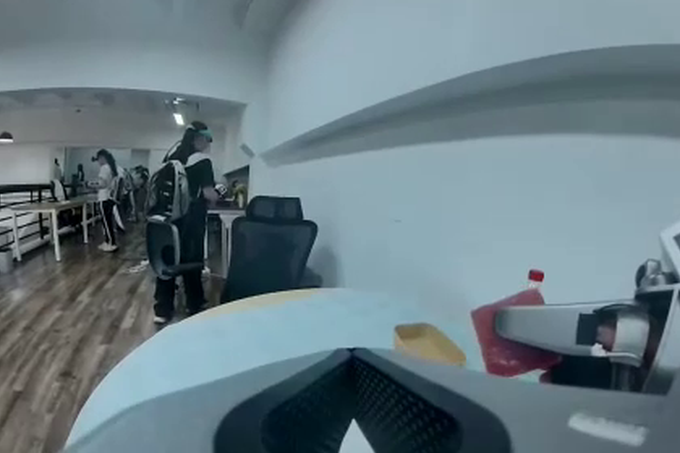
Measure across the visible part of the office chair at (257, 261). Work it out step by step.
Real span ≈ 45.9 cm
Edges: (230, 260), (306, 264)
Span in pixels = √((306 - 230)² + (264 - 260)²) = 76 px
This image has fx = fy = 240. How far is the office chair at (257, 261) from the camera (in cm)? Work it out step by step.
Depth = focal length × real span / span in pixels = 240 × 45.9 / 76 = 144.9 cm
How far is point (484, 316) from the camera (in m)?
0.18
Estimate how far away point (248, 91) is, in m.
2.78
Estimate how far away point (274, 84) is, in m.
2.39
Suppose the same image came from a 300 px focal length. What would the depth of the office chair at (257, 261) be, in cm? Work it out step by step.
Depth = focal length × real span / span in pixels = 300 × 45.9 / 76 = 181.2 cm
